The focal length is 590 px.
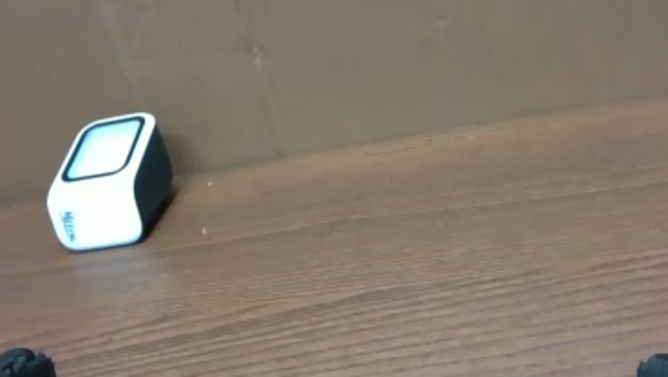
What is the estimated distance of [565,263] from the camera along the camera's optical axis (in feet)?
1.28

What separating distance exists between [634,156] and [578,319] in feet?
0.69

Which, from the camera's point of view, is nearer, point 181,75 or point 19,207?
point 181,75

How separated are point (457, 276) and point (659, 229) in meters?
0.14

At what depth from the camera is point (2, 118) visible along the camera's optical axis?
2.274ft

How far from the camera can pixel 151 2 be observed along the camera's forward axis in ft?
1.98

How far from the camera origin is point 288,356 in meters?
0.38

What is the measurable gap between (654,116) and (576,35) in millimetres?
108

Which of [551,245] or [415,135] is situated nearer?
[551,245]

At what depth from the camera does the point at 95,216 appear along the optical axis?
1.818 feet

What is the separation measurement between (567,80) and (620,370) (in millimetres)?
360

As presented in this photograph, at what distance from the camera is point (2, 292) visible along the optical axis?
541 mm

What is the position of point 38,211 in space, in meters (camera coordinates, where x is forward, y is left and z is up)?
(0.695, 0.343, -0.026)

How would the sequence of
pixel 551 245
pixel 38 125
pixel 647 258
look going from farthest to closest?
pixel 38 125 > pixel 551 245 > pixel 647 258

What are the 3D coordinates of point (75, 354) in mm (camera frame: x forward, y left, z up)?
(435, 187, -120)

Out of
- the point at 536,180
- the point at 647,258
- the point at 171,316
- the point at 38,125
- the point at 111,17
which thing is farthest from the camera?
the point at 38,125

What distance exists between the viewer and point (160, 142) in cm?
61.5

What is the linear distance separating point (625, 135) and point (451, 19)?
0.20 metres

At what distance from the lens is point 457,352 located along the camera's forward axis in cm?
34.7

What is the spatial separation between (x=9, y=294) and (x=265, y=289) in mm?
253

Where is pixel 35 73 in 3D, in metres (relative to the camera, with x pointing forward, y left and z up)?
(0.659, 0.332, 0.129)

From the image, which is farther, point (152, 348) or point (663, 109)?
point (663, 109)

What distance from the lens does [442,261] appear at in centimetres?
42.6
